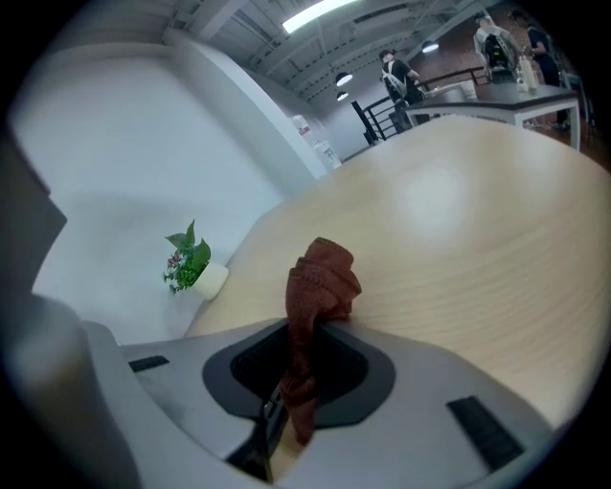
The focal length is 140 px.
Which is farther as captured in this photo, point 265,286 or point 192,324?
point 192,324

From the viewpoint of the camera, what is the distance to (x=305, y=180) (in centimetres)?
110.6

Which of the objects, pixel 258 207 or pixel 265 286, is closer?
pixel 265 286

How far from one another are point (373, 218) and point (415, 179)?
0.107 meters

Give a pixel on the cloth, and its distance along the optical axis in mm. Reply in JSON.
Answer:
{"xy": [320, 278], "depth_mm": 97}

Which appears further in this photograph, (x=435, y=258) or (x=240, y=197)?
(x=240, y=197)

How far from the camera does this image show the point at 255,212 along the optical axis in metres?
0.807

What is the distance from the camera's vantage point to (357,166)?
0.395m

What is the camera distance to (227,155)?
764 millimetres

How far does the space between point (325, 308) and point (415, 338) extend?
71 millimetres

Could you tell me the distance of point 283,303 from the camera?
0.635 ft

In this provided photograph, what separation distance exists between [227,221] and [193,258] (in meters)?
0.329

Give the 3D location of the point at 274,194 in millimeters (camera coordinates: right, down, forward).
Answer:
(-230, -368, 1018)

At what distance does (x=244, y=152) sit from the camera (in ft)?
2.961

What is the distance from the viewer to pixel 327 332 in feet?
0.255

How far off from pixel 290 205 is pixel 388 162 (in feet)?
1.185

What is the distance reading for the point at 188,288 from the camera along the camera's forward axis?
1.386 ft

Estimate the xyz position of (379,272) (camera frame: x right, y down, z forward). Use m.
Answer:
(0.076, 0.028, 0.137)
